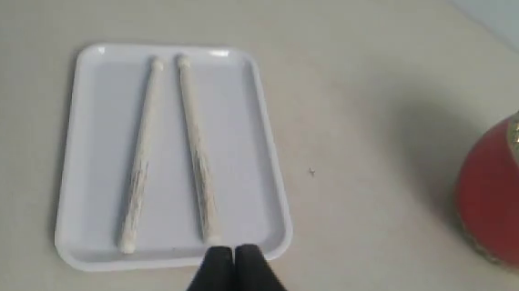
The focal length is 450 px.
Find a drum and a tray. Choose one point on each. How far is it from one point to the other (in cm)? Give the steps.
Drum: pixel (493, 193), depth: about 36.7 cm
Tray: pixel (272, 168), depth: about 43.1 cm
Offset in the image plane: about 17.2 cm
Depth offset = 43.1 - 36.7 = 6.4 cm
Distance = sqrt(offset in the image plane^2 + depth offset^2) = sqrt(17.2^2 + 6.4^2) = 18.4 cm
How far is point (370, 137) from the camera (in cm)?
47.6
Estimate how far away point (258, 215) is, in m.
0.399
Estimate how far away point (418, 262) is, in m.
0.393
